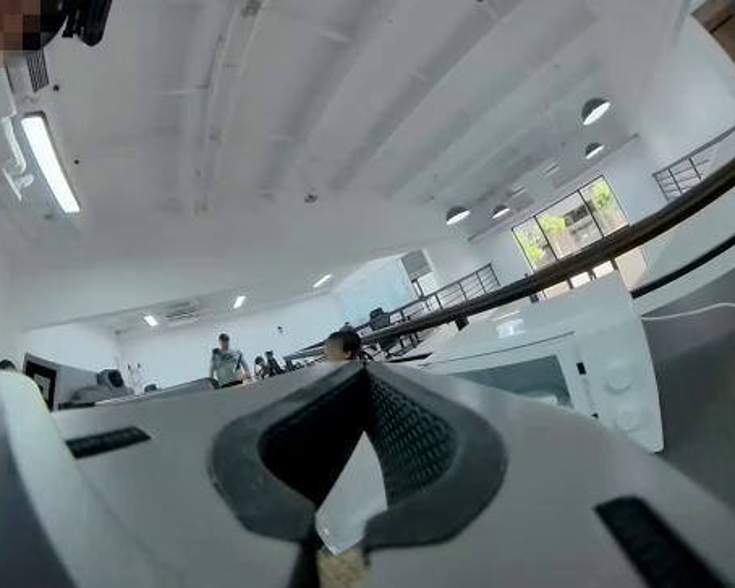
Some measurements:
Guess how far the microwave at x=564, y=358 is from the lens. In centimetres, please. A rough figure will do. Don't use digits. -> Thirty-six centimetres
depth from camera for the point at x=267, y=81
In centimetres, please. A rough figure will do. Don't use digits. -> One hundred ninety-eight centimetres
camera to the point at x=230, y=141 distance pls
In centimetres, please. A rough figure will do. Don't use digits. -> Two hundred sixty-two centimetres
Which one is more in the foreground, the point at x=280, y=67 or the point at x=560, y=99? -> The point at x=280, y=67
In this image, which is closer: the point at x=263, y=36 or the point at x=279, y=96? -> The point at x=263, y=36
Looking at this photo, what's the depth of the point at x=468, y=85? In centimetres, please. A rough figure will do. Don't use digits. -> Two hundred ninety-three centimetres
